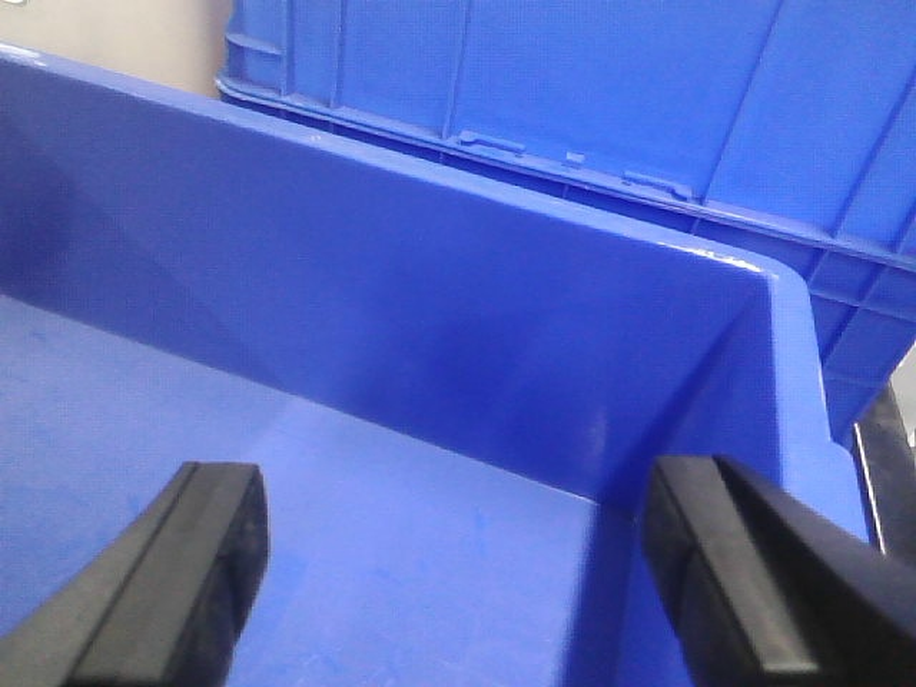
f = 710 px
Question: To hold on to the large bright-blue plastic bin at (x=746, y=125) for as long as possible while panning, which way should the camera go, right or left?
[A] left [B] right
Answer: B

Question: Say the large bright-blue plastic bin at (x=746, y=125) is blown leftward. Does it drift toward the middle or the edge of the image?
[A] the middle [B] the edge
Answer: A

